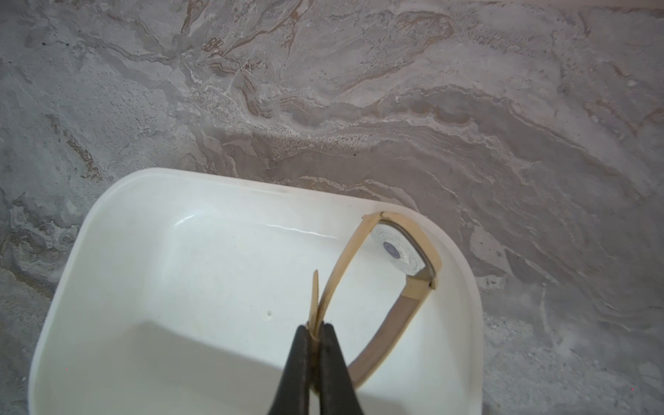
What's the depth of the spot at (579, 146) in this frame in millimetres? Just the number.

200

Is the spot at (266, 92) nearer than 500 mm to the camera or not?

Yes

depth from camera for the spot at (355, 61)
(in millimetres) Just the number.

235

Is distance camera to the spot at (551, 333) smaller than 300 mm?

Yes

